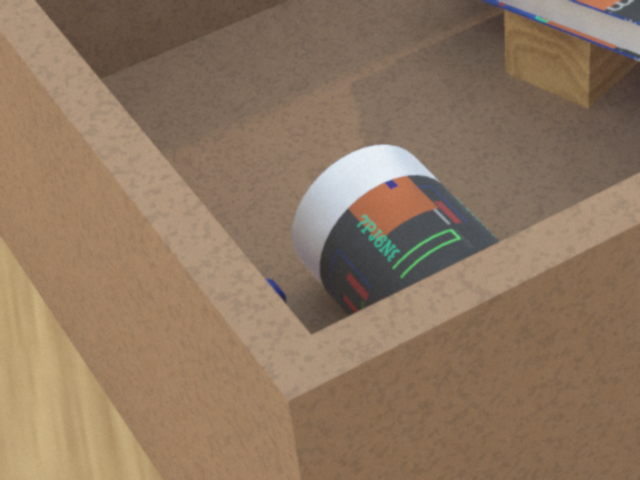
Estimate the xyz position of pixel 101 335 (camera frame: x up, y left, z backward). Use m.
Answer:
(-0.024, 0.055, -0.414)

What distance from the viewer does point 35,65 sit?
0.35m

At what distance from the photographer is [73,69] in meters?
0.35

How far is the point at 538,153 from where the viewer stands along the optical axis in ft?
1.63

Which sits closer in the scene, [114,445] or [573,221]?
[573,221]

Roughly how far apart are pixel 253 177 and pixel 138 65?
0.07 meters

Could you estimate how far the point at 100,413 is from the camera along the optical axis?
44.1 centimetres

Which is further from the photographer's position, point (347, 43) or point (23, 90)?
point (347, 43)

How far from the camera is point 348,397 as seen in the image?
289 mm

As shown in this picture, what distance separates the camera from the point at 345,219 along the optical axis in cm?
42.7

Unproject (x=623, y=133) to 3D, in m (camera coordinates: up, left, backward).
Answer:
(0.032, -0.092, -0.499)

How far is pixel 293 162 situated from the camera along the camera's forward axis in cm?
50.3

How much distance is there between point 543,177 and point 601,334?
6.81 inches

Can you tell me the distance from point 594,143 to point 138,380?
0.17 m

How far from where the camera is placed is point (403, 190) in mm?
426

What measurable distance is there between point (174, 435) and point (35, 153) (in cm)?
7.4

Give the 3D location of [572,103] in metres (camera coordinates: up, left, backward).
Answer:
(0.042, -0.079, -0.511)

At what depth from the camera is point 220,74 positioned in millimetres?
537

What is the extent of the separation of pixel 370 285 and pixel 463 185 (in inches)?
3.27

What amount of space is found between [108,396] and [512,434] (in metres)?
0.15

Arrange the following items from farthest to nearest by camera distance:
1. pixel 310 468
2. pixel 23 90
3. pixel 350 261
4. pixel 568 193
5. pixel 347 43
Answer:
pixel 347 43
pixel 568 193
pixel 350 261
pixel 23 90
pixel 310 468

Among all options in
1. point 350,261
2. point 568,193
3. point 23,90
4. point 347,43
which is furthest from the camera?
point 347,43
